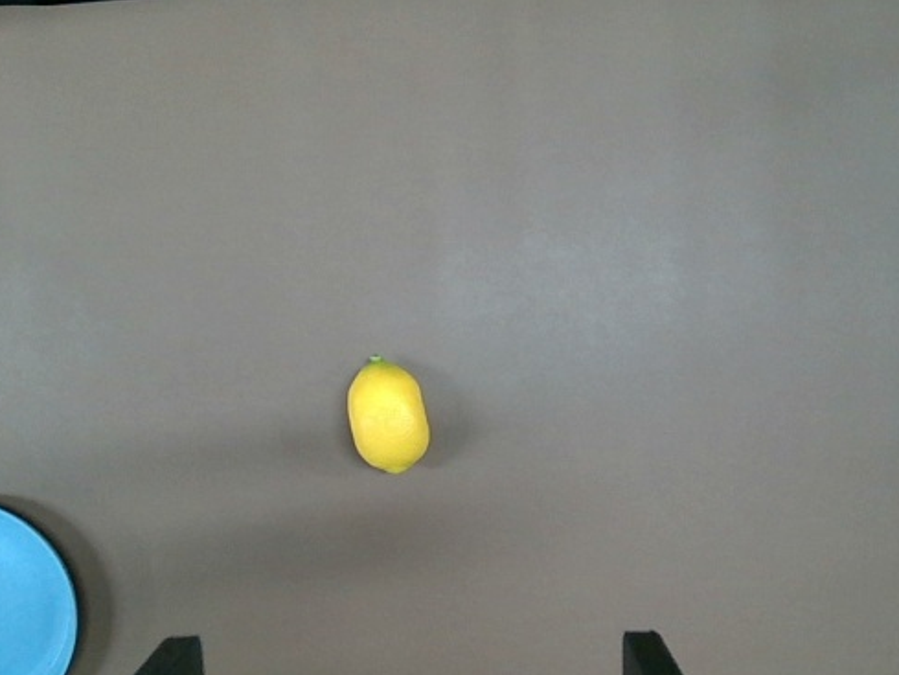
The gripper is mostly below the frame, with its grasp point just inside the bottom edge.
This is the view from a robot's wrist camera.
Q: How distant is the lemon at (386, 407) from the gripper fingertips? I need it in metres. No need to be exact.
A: 0.37
